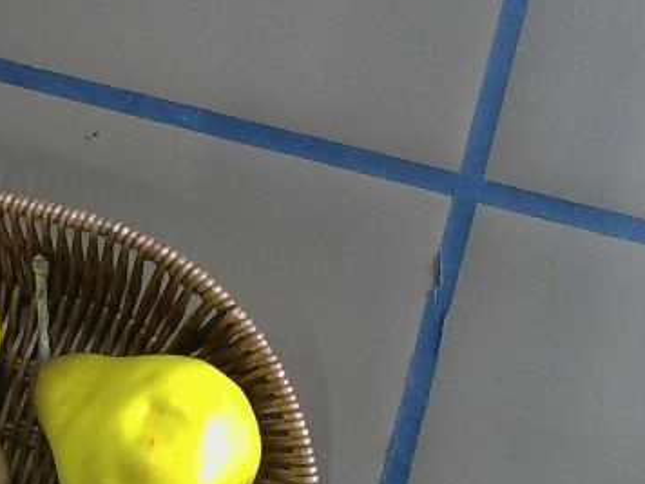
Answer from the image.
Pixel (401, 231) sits 350 millimeters from the camera.
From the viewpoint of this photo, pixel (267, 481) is 319 millimeters away.
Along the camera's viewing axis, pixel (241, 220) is 350 millimeters out.
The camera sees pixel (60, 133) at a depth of 351 millimeters.
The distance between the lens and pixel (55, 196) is 349 millimeters.
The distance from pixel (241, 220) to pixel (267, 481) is 104 millimeters.
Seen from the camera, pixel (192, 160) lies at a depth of 351 millimeters.
